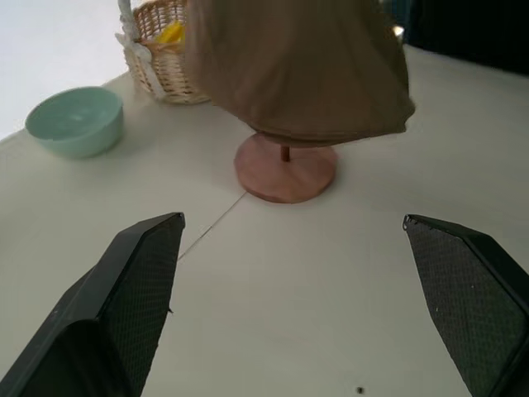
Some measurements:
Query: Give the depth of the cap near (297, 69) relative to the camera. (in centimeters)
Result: Estimated at 24.4 cm.
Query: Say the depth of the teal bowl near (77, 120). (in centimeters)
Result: Approximately 50.7 cm.
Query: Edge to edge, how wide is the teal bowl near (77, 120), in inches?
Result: Roughly 5.2 in.
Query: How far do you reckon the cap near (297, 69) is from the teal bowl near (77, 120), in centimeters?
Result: Close to 41.0 cm.
